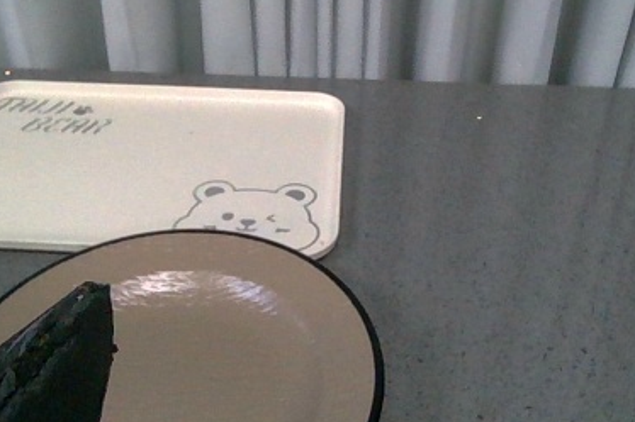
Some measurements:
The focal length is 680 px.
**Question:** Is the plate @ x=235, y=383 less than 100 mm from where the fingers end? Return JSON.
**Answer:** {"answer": false}

